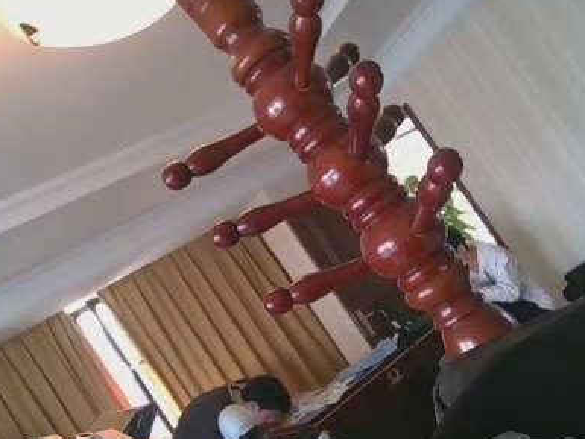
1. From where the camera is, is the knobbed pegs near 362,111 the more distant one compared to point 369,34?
No.
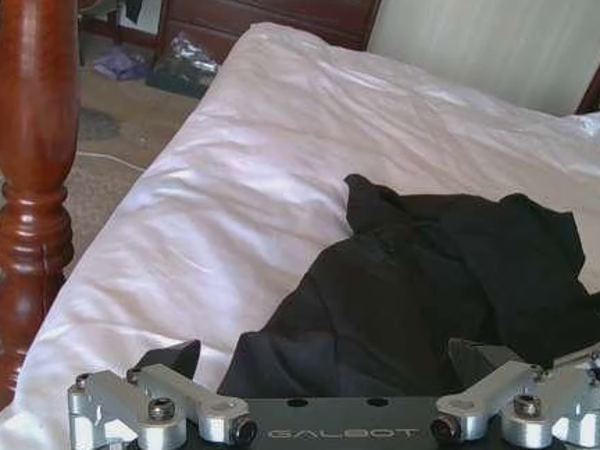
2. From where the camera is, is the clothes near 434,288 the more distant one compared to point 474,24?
No.
